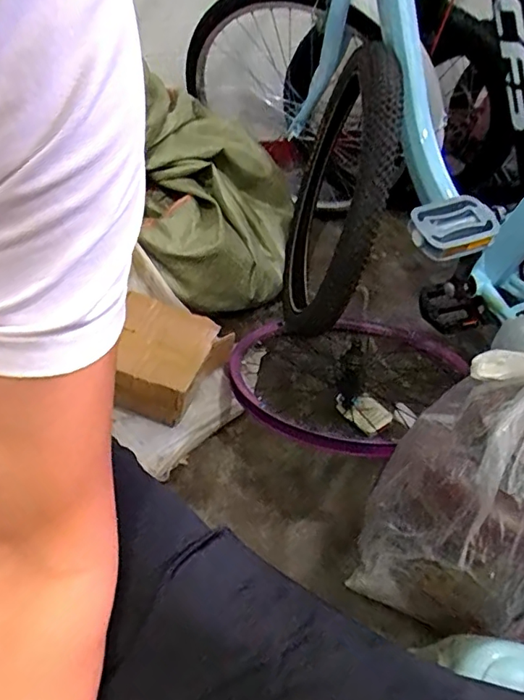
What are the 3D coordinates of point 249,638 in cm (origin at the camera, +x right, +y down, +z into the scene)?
(-0.8, 17.6, 32.0)

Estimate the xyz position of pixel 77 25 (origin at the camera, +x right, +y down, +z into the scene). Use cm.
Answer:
(-6.0, -10.5, 16.9)

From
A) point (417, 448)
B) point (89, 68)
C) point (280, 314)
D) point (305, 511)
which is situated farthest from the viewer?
point (280, 314)

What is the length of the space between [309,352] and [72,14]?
0.81 metres

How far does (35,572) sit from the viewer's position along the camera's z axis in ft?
0.92

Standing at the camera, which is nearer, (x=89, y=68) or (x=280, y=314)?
(x=89, y=68)

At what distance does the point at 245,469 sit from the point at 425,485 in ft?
1.13

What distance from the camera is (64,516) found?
267mm

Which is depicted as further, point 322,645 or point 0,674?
point 322,645

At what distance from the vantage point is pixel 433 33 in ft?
3.27

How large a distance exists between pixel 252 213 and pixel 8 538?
2.822 ft

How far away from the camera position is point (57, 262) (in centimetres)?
20.3

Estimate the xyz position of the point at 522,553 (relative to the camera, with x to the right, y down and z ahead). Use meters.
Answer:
(0.234, 0.182, 0.468)

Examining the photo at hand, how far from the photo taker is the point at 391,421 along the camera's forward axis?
2.899ft

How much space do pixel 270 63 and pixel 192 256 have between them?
470mm

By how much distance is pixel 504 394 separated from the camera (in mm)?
501

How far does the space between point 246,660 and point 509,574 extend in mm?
287

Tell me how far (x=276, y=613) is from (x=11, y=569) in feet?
0.52

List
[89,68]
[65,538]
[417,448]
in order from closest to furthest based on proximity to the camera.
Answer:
[89,68]
[65,538]
[417,448]

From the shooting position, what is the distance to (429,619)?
2.049ft

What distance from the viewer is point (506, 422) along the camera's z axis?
465mm

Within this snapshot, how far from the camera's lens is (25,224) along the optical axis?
18.9cm

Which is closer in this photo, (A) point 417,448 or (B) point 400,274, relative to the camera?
(A) point 417,448
